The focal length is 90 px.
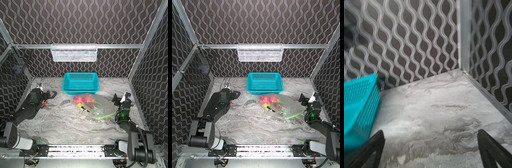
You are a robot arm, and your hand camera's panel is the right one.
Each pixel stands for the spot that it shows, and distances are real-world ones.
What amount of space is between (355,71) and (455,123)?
508 millimetres

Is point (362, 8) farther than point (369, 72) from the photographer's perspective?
No

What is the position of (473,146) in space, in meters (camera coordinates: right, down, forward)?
(0.110, 0.141, 0.225)

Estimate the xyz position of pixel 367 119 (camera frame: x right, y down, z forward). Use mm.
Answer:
(-189, 104, 306)

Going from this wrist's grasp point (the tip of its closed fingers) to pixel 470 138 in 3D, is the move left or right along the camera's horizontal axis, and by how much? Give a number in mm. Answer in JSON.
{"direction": "right", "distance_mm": 104}

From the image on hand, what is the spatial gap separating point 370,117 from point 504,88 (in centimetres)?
45.2

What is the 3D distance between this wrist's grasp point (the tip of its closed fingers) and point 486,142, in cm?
4.8

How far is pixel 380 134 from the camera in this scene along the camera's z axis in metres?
0.091

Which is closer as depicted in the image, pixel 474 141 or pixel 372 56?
pixel 474 141

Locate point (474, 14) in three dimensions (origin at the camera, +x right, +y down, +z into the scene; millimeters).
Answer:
(188, -260, 364)

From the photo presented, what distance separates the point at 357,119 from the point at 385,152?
0.109 meters

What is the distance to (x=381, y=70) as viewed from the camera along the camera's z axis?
49.5 cm

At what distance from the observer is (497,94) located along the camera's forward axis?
33.1 centimetres

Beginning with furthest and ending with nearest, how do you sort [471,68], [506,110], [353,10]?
[471,68] > [353,10] > [506,110]

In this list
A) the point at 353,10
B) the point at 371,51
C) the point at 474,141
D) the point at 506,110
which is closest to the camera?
the point at 474,141

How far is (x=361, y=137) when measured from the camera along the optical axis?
0.272 meters

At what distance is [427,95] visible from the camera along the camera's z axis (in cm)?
40.0

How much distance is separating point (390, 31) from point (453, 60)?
1.136 feet

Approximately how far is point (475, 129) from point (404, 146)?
0.648 feet

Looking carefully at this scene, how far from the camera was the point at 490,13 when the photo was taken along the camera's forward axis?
0.931ft

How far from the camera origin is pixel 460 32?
466 mm

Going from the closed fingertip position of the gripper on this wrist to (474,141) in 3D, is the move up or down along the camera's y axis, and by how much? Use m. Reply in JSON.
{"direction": "down", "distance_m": 0.086}

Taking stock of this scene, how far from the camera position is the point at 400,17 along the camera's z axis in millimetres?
401

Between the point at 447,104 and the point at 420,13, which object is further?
the point at 420,13

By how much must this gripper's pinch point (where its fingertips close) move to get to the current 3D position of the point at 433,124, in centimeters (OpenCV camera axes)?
(1.2, 6.7, 19.9)

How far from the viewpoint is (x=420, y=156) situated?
0.235 meters
